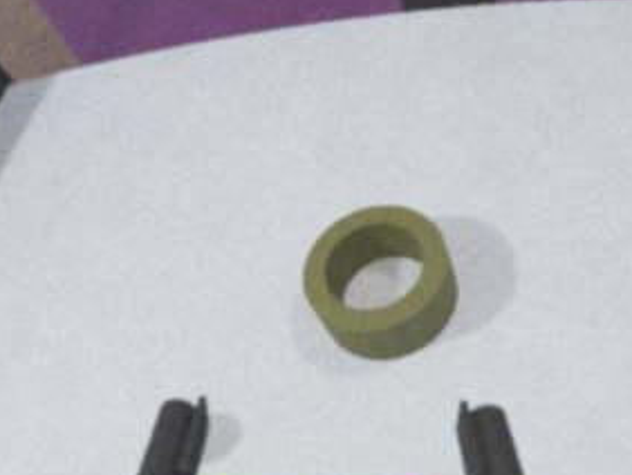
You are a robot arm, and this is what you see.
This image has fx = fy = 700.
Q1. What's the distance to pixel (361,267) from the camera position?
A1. 22.6 inches

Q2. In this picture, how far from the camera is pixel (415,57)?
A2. 27.9 inches

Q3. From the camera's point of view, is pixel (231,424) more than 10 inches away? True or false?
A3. True

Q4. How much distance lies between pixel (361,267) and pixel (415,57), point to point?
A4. 10.3 inches

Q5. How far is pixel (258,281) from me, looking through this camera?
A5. 23.8 inches

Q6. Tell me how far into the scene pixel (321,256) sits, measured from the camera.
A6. 21.0 inches

